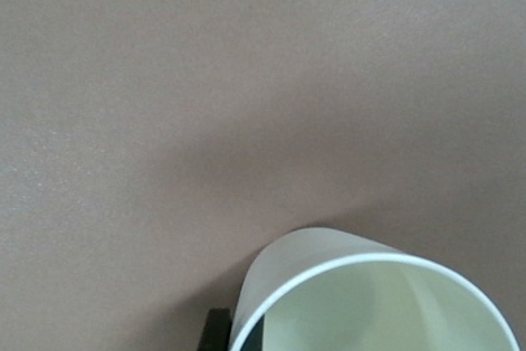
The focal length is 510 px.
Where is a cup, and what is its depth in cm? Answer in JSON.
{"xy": [352, 307], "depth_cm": 20.2}
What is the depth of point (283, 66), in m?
0.201
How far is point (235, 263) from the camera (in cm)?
19.9
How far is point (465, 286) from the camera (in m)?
0.132
